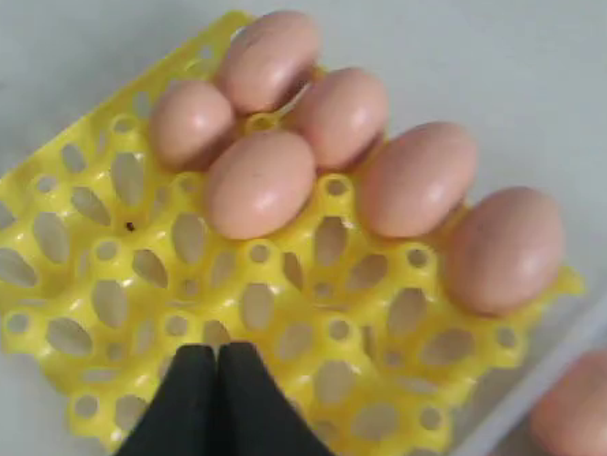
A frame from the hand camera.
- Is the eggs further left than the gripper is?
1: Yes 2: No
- 2
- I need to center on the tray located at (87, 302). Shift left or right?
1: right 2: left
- 2
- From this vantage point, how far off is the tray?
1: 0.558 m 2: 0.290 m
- 2
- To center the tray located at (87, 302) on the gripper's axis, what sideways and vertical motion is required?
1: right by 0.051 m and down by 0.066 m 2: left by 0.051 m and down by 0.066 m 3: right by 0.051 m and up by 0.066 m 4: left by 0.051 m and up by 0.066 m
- 2
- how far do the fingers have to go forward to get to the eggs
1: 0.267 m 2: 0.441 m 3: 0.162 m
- 3
